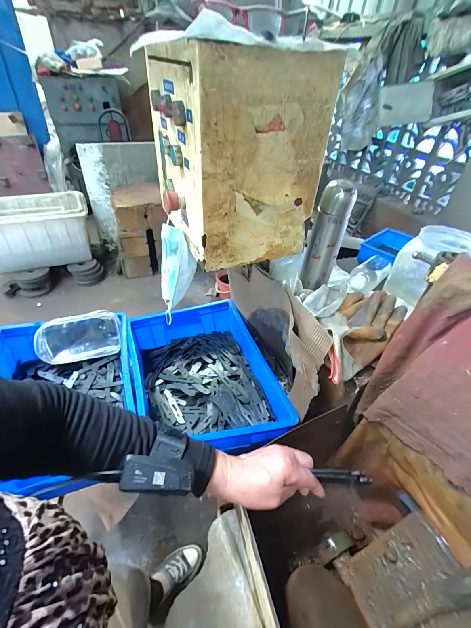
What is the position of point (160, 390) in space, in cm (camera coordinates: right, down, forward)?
(-18.1, 18.5, 73.5)

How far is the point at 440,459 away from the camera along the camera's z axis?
14.64 inches

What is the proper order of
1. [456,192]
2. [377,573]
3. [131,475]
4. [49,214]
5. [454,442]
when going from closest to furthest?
[131,475]
[454,442]
[377,573]
[49,214]
[456,192]

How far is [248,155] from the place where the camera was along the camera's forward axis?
0.416 meters

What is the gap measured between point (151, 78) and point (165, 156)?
0.383 ft

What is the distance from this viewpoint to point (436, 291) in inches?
16.79

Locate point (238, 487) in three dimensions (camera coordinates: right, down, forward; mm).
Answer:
(4, 201, 351)

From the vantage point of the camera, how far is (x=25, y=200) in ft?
6.756

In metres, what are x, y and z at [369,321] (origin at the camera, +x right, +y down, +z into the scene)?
(0.249, 0.014, 0.561)

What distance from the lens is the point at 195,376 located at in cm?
76.2

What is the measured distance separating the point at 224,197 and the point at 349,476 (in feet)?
1.367

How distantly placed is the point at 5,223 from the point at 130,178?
0.810 meters

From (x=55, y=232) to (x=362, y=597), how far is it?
7.115ft

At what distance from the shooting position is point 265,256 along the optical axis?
0.540 metres

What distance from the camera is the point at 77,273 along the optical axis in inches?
83.96

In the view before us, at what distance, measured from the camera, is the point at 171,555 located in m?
0.994

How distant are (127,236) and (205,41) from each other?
1801mm

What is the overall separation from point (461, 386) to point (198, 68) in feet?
1.595

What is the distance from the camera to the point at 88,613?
184 millimetres

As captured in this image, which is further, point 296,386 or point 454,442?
point 296,386

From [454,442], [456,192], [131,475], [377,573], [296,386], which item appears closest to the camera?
[131,475]
